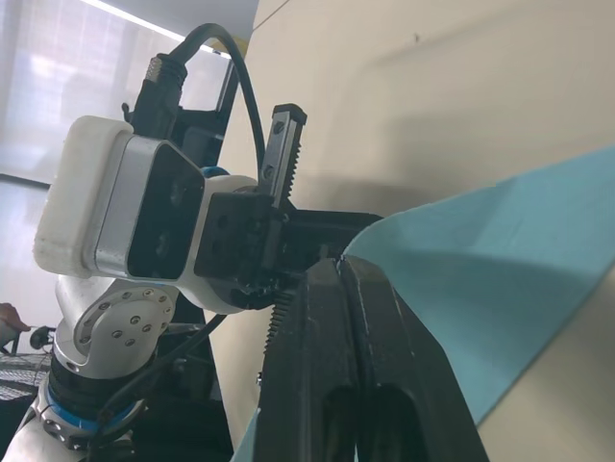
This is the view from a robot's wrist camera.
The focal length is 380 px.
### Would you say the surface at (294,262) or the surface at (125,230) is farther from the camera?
The surface at (294,262) lies farther out.

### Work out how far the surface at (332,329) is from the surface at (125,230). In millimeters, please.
68 millimetres or so.

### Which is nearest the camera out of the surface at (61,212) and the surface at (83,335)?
Closer: the surface at (61,212)

